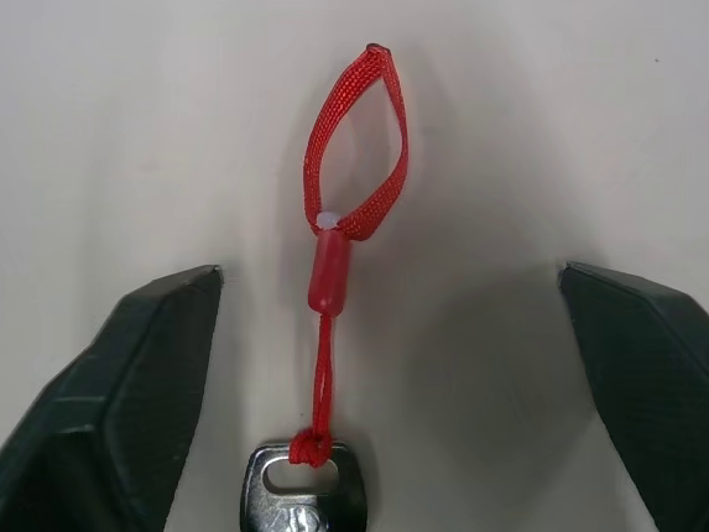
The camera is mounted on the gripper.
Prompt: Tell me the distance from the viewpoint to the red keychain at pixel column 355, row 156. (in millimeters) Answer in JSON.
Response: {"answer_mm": 111}

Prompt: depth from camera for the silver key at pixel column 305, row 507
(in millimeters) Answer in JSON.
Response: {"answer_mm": 90}

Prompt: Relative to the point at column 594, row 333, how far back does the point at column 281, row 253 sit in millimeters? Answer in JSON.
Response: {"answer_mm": 22}

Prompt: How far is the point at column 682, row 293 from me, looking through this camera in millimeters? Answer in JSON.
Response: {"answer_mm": 75}

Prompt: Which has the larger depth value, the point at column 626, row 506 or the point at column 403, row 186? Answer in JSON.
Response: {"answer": "point at column 403, row 186"}

